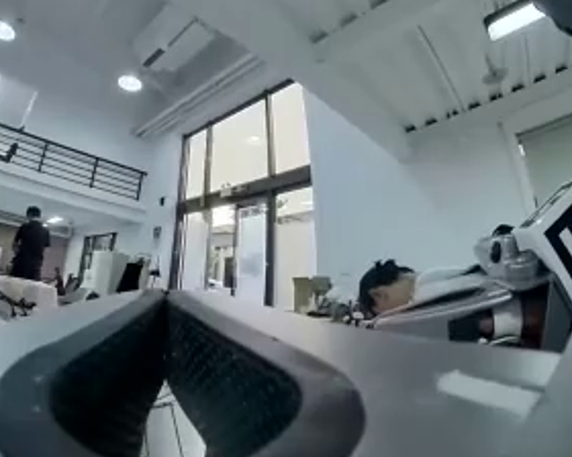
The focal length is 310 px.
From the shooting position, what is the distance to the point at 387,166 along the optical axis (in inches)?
150.17

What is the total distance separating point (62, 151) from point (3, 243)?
305.6 cm

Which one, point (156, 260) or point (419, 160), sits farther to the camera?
point (156, 260)

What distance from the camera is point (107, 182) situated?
6.21 metres

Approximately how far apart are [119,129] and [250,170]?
12.980 ft

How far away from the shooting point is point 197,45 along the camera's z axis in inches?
186.30

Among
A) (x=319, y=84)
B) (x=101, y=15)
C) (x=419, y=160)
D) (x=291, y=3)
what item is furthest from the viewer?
(x=101, y=15)

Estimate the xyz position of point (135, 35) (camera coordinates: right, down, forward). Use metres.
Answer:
(-2.774, -3.830, 4.816)

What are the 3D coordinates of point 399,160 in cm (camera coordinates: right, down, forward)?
(131.2, -71.9, 366.1)

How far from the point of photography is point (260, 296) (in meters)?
5.00

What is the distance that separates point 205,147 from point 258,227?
88.77 inches

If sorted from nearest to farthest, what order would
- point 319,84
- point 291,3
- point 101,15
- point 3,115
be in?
point 291,3 < point 319,84 < point 101,15 < point 3,115

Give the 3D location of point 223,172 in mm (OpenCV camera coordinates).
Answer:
(-1144, -1050, 5818)

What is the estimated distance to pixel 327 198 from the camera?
4.19 meters

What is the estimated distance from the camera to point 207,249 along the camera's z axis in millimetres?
5662

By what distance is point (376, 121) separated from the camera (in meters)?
2.94

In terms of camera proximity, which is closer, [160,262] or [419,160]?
[419,160]

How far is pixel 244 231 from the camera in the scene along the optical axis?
17.808ft

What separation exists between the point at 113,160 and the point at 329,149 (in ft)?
17.56

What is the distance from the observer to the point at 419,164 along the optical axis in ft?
11.82

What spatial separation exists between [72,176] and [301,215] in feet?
16.18

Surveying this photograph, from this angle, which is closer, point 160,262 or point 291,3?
point 291,3

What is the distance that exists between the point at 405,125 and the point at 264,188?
8.234ft
